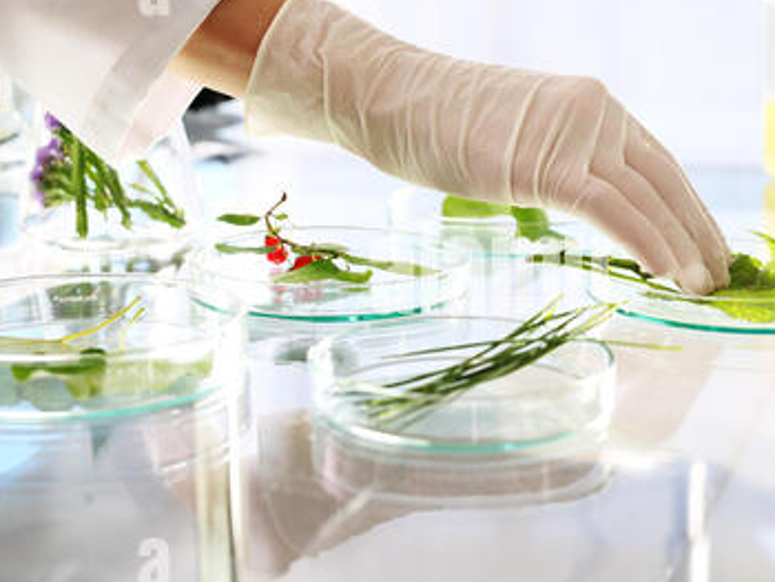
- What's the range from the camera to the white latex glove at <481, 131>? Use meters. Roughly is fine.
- around 0.66 m
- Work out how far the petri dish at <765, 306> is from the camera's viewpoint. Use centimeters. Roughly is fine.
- around 64 cm
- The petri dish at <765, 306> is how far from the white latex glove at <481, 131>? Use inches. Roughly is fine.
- around 5 in
